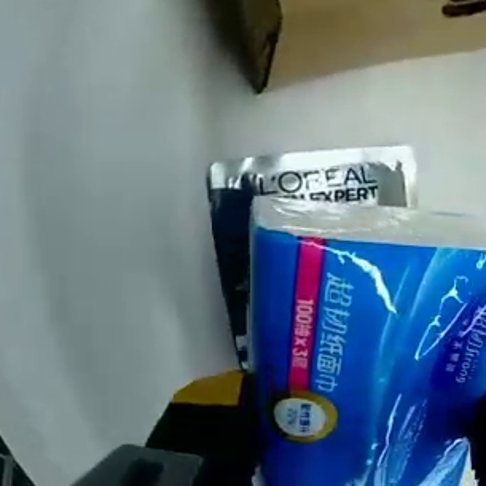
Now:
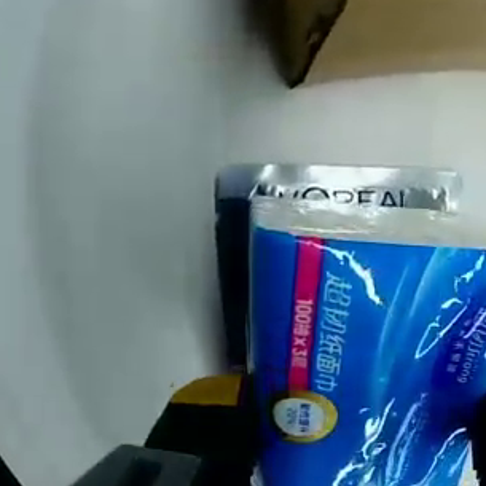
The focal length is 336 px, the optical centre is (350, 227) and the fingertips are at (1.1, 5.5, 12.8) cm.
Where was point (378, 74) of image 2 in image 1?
[330, 71]
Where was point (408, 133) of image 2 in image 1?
[366, 117]
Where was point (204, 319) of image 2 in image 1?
[204, 318]
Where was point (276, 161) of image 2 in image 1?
[255, 154]
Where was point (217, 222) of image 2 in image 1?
[212, 218]
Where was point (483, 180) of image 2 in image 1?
[438, 152]
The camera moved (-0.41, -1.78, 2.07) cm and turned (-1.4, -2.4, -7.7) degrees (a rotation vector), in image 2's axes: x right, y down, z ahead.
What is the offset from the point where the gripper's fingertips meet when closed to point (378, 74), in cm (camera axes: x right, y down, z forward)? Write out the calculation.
In image 1: (330, 71)
Lens distortion: too large to triangulate
Depth ~ 13.7 cm
Right of the camera ~ 1.2 cm
Down from the camera ~ -6.8 cm
Offset = (right, down, depth) - fingertips = (1.2, -6.8, 13.7) - (1.1, 5.5, 12.8) = (0.1, -12.3, 0.9) cm
Is that point where the fingertips would close? no
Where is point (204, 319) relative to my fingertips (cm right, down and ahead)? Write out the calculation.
In image 1: (204, 318)
Lens distortion: too large to triangulate
Depth ~ 14.5 cm
Right of the camera ~ -6.9 cm
Down from the camera ~ 4.4 cm
Offset = (right, down, depth) - fingertips = (-6.9, 4.4, 14.5) - (1.1, 5.5, 12.8) = (-8.0, -1.1, 1.7) cm
Is that point where the fingertips would close? no
